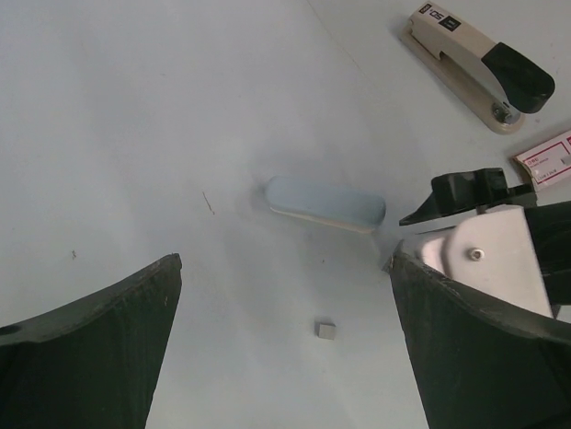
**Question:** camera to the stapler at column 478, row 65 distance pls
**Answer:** 33.3 centimeters

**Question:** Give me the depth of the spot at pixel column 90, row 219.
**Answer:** 35.3 centimeters

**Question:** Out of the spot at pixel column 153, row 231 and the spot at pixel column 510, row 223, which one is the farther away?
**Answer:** The spot at pixel column 153, row 231

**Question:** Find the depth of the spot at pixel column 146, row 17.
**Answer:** 38.5 centimeters

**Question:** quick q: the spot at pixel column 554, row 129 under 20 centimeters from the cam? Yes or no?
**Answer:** No

